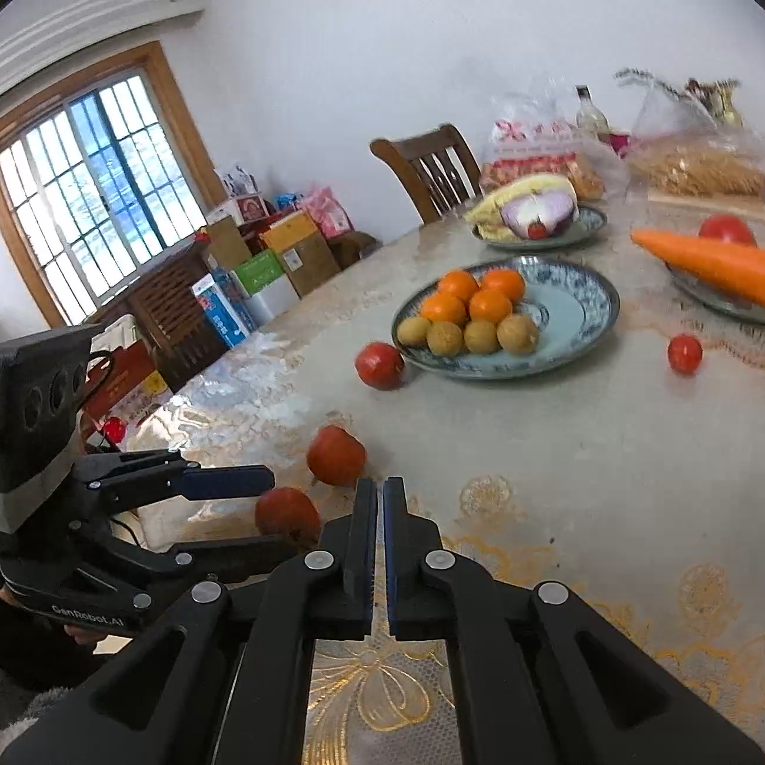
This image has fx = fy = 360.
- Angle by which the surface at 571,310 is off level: 4°
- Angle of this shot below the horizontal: 33°
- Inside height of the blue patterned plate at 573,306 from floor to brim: 1.3 centimeters
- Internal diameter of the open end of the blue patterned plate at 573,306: 16.1 centimeters
